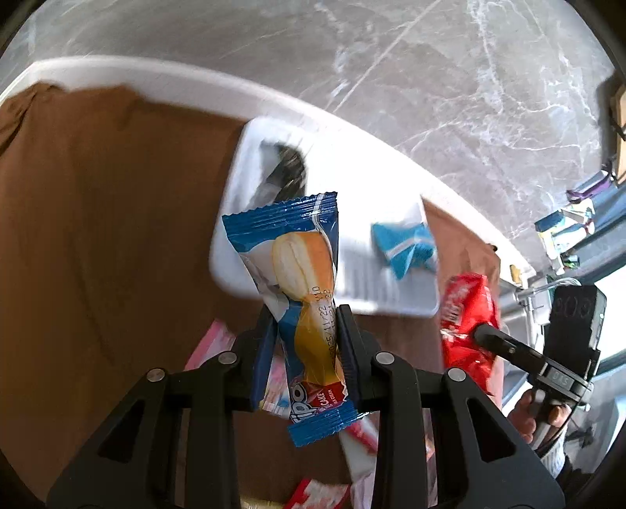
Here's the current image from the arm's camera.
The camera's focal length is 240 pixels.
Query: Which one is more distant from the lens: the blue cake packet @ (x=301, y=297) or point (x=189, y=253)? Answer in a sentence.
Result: Between the blue cake packet @ (x=301, y=297) and point (x=189, y=253), the one lying at greater depth is point (x=189, y=253).
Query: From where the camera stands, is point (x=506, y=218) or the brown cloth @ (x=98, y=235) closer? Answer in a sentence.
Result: Looking at point (x=506, y=218) and the brown cloth @ (x=98, y=235), what sits nearer the lens is the brown cloth @ (x=98, y=235).
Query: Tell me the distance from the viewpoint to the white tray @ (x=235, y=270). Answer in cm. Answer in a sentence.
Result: Relative to the camera, the white tray @ (x=235, y=270) sits at a depth of 19.2 centimetres.
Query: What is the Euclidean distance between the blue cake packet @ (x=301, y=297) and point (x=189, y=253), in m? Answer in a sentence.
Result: As the crow flies, the blue cake packet @ (x=301, y=297) to point (x=189, y=253) is 0.134 metres.
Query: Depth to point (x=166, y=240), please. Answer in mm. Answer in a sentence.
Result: From the viewpoint of this photo, point (x=166, y=240) is 182 millimetres away.
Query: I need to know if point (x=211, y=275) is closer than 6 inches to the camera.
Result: no
